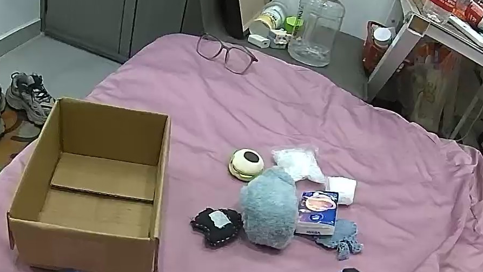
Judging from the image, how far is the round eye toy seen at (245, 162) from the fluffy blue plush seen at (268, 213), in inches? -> Roughly 5.4 in in a straight line.
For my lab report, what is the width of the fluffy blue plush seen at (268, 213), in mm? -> Around 75 mm across.
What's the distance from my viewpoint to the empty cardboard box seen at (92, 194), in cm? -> The camera is 52.8 cm from the empty cardboard box seen at (92, 194).
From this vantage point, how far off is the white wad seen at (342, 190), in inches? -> Somewhere near 23.0 in.
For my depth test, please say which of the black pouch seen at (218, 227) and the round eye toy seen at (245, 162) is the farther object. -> That would be the round eye toy.
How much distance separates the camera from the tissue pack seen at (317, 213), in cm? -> 53.4 cm.
